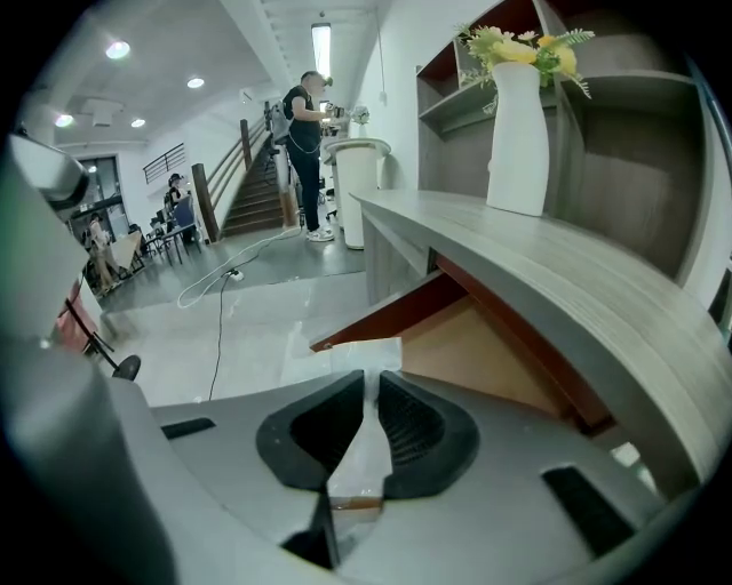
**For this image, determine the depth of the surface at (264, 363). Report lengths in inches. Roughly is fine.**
Roughly 33in

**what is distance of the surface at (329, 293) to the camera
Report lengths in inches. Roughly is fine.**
Roughly 40in

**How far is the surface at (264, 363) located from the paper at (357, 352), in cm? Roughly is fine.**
Roughly 99cm

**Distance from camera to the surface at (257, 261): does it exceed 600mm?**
Yes

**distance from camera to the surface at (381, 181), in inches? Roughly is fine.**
Roughly 63in

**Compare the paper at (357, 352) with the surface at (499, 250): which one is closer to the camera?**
The surface at (499, 250)

